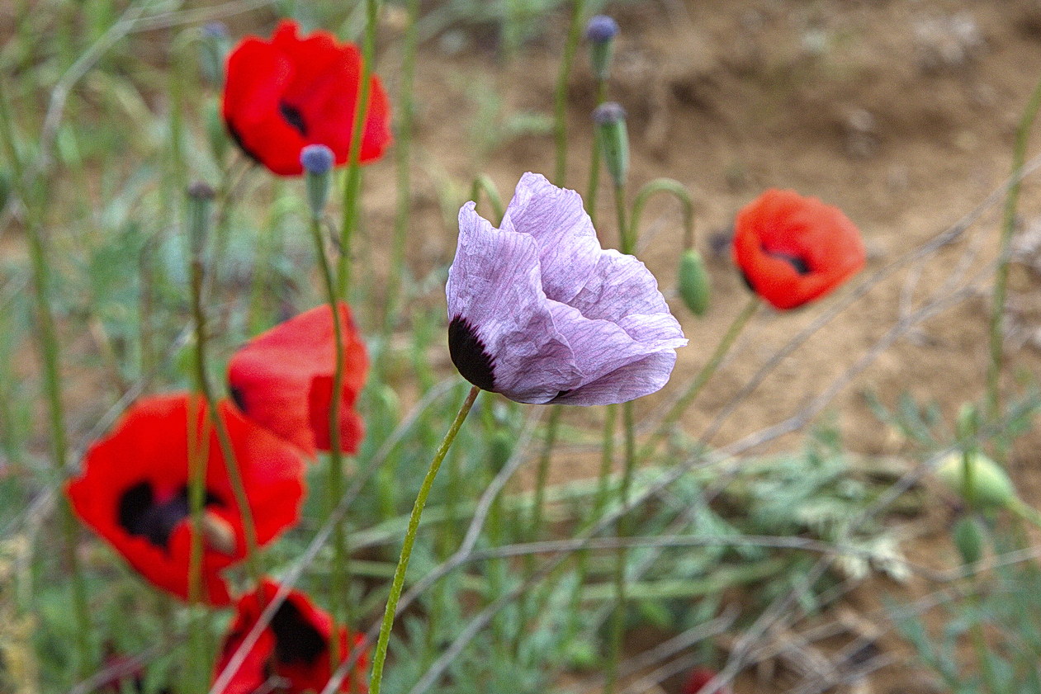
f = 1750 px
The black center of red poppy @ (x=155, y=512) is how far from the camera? About 25.0 in.
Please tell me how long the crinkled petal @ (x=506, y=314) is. About 1.9 in.
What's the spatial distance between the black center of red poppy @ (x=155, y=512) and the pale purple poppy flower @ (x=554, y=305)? About 11.7 in.
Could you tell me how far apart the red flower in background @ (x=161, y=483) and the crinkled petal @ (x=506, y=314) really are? About 11.0 in.
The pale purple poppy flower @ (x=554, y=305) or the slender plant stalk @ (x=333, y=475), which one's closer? The pale purple poppy flower.
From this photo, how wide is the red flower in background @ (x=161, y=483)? About 3.1 in.
